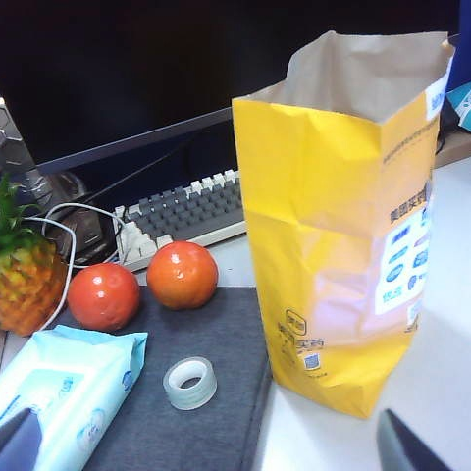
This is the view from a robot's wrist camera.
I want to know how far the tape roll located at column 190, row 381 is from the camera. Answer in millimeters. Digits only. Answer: 419
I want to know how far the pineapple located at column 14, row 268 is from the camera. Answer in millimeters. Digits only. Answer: 510
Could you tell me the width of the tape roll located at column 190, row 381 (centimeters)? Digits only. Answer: 4.6
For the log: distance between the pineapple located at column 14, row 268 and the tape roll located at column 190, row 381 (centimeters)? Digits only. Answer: 25.2
